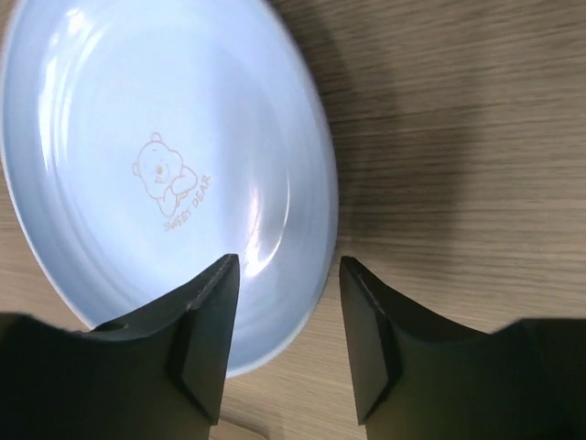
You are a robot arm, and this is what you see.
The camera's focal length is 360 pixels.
depth from camera for the light blue plate near x=168, y=144
Use millimetres. Roughly is fine.
Answer:
About 171 millimetres from the camera.
Whether the light blue plate near x=168, y=144 is to the gripper's right. Write 1 for yes and 0 for no.
Answer:
0
